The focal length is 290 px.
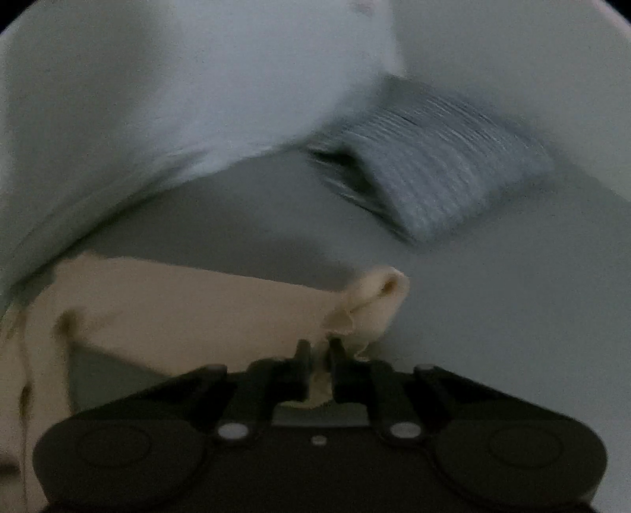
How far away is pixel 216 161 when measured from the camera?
458mm

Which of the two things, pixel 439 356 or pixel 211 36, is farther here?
pixel 211 36

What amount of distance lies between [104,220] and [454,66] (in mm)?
683

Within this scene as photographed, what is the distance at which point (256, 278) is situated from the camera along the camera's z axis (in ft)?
0.871

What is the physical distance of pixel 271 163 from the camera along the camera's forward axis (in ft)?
1.460

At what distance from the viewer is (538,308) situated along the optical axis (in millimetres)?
183

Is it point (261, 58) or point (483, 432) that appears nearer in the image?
point (483, 432)

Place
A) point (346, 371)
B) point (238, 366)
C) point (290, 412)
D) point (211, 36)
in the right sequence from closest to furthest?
1. point (346, 371)
2. point (290, 412)
3. point (238, 366)
4. point (211, 36)

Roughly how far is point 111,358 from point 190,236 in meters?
0.178

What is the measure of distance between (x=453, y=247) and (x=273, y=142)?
358mm

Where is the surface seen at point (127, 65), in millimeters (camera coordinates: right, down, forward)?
(-293, -315, 283)

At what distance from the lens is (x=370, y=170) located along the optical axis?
0.845 feet

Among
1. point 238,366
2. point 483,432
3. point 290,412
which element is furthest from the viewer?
point 238,366

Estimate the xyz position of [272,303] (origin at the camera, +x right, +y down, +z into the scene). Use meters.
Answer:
(-0.040, 0.024, 0.240)

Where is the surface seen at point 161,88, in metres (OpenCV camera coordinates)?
(-0.247, -0.287, 0.337)

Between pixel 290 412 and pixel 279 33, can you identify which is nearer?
pixel 290 412

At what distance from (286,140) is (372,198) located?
0.827ft

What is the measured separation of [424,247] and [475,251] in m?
0.048

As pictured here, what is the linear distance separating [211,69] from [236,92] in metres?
0.059

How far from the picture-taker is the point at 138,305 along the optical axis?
270mm

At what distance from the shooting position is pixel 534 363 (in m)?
0.156

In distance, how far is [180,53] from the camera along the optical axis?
1.024 ft

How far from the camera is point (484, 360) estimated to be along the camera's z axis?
0.169 meters
